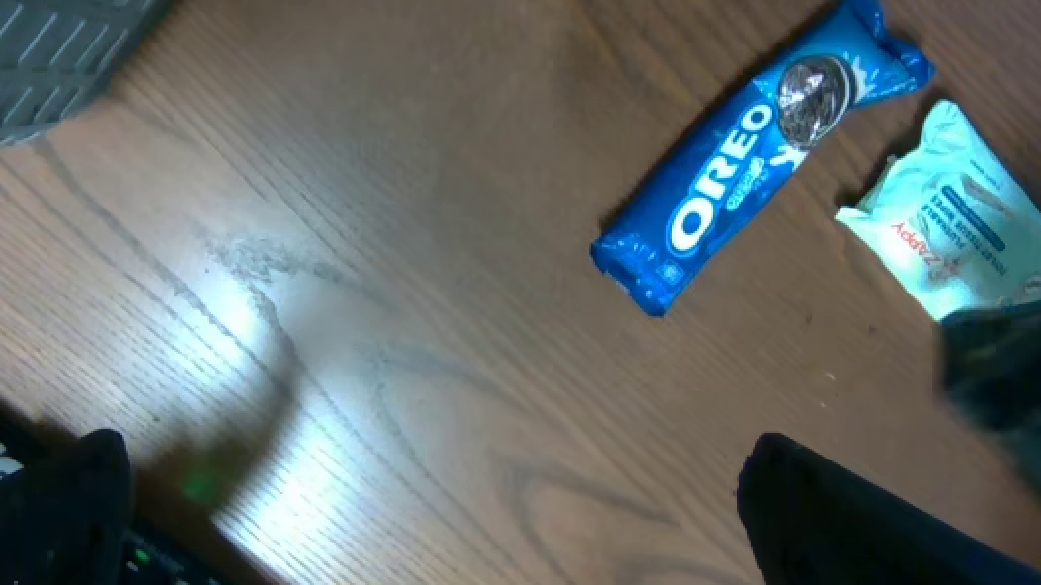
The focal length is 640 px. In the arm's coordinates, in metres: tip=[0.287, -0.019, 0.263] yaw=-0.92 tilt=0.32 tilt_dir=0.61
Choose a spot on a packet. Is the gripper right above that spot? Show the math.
Packet: at (947, 220)
Going straight down, the gripper lands at: (423, 235)
Offset right in the picture ≈ 0.298 m
Offset up in the picture ≈ 0.012 m
Picture right, in the arm's axes = (cos(yaw), sin(yaw)) = (cos(-0.92), sin(-0.92)) = (0.606, -0.796)
Picture up, in the arm's axes = (-sin(yaw), cos(yaw)) = (0.796, 0.606)
Move = offset right × picture right + offset up × picture up = 0.298 × (0.606, -0.796) + 0.012 × (0.796, 0.606) = (0.190, -0.230) m
New position = tip + move = (0.287, -0.019) + (0.190, -0.230) = (0.477, -0.249) m
Distance to move = √(0.190² + (-0.230)²) = 0.298 m
Lined up (within 0.02 m)? 0.298 ≥ 0.02, so no
